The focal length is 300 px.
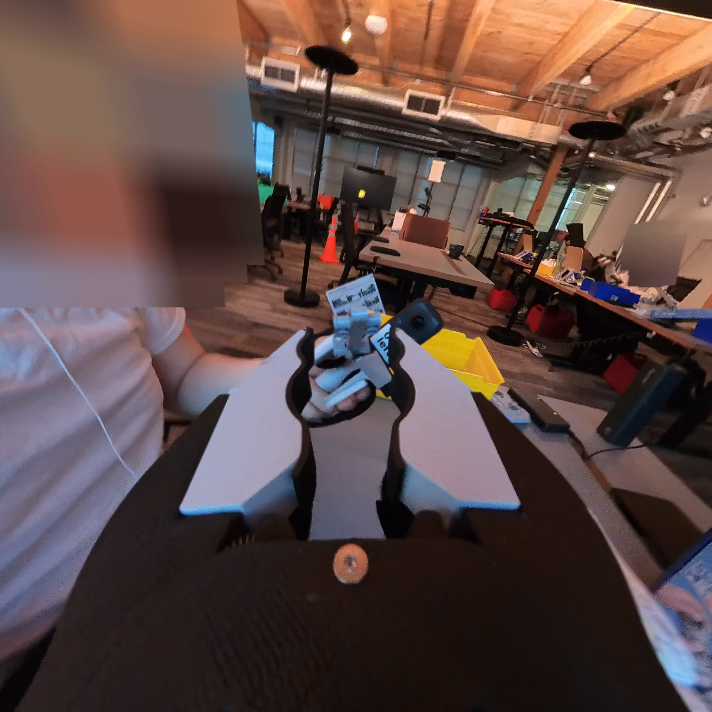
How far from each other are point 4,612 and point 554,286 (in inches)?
143.06

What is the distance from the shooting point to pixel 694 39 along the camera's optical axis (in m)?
3.381

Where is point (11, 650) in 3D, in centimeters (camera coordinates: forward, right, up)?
(21.4, -24.7, -21.1)

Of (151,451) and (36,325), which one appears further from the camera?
(151,451)

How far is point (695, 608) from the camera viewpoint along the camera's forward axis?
28.0cm

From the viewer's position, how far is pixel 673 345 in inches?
69.24

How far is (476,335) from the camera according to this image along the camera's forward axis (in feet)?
10.663

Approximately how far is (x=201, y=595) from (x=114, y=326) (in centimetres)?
35.4

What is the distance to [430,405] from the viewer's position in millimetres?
88

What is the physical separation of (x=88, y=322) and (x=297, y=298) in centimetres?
278.6

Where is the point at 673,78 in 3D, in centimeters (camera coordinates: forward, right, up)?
(363.4, 386.9, 337.7)

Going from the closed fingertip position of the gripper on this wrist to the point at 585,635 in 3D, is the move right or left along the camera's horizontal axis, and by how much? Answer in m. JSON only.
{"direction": "right", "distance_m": 0.035}

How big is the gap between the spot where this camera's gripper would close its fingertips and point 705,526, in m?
0.658

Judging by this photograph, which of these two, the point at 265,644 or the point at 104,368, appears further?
the point at 104,368

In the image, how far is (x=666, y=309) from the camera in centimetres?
190.2

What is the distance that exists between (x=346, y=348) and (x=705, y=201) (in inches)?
296.44

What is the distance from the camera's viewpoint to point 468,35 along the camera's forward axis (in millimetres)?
3901

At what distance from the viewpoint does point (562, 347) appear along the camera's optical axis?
337.8cm

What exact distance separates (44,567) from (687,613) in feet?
1.864

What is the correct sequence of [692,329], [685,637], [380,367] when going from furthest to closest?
1. [692,329]
2. [685,637]
3. [380,367]

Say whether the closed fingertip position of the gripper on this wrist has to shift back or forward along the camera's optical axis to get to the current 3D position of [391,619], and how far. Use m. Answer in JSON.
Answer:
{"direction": "back", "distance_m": 0.109}

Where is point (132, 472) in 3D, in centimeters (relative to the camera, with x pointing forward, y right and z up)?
(31.5, -23.6, -12.3)

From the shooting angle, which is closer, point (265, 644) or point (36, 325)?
point (265, 644)

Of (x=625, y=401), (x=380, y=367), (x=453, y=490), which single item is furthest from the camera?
(x=625, y=401)

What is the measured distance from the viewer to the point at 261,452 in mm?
75

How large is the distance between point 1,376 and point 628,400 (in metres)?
0.866

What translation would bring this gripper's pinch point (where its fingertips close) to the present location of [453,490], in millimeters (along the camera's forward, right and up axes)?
(-88, 23, -43)
